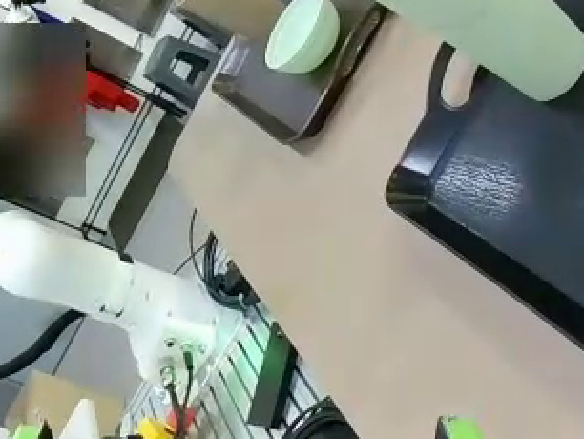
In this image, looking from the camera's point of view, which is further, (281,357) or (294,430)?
(281,357)

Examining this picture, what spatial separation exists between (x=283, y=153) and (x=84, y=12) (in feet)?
12.262

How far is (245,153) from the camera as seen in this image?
3.108 feet

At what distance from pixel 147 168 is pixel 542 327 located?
4255 mm

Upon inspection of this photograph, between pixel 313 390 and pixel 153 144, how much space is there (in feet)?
12.886

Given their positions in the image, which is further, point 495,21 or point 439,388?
point 439,388

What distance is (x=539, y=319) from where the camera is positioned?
432 millimetres

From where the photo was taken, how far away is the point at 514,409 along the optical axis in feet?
1.375

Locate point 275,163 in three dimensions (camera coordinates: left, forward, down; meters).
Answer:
(0.019, 0.851, -0.069)

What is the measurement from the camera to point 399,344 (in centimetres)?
53.7

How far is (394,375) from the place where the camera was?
0.528 meters

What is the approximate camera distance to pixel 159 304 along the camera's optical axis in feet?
3.469

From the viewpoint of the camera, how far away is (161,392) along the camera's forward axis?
109.6 centimetres

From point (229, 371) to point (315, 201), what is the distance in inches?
15.92

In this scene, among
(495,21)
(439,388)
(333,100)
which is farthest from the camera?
(333,100)

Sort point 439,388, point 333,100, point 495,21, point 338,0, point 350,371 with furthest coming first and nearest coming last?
1. point 338,0
2. point 333,100
3. point 350,371
4. point 439,388
5. point 495,21

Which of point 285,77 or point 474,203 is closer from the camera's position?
point 474,203

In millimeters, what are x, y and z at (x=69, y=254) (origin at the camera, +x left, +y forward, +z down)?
(327, 985, 52)

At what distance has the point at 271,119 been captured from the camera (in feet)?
2.928

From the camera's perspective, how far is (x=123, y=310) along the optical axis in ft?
3.400

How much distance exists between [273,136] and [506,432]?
0.493 metres

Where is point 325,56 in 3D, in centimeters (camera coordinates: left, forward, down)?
(-4.0, 79.2, -19.0)

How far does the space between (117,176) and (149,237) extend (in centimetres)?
94.1
